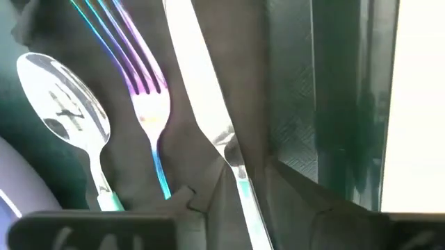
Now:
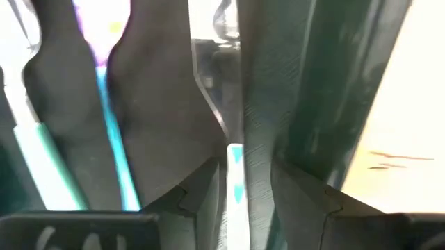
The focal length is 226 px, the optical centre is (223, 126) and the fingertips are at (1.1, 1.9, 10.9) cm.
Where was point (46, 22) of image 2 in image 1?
[113, 121]
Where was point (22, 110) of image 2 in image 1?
[99, 181]
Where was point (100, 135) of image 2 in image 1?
[157, 196]
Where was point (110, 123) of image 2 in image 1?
[162, 181]
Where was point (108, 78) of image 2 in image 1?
[159, 151]
